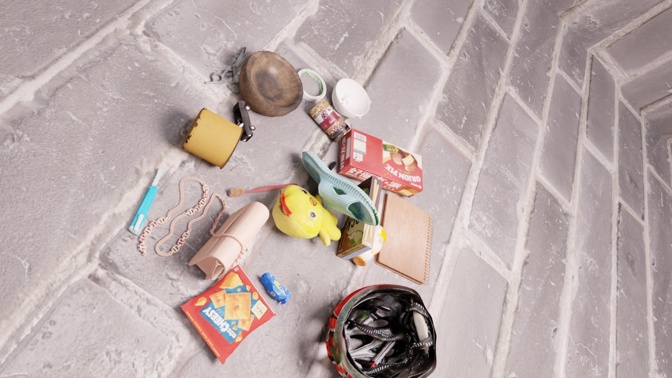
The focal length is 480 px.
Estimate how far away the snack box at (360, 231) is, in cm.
115.6
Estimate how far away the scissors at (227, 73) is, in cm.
116.1
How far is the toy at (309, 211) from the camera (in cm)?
108.1
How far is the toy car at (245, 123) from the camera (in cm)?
110.4
